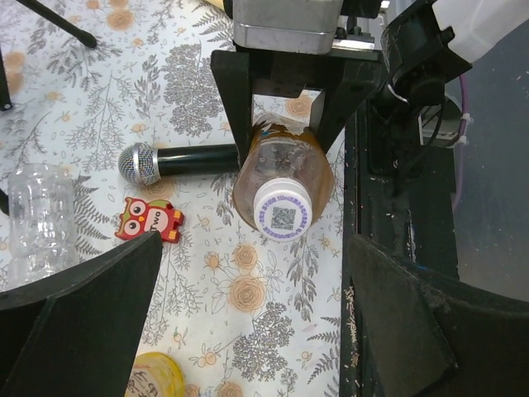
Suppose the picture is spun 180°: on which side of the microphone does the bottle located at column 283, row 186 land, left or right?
left
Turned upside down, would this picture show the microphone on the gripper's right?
yes
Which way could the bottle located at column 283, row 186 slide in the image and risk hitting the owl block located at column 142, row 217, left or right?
left
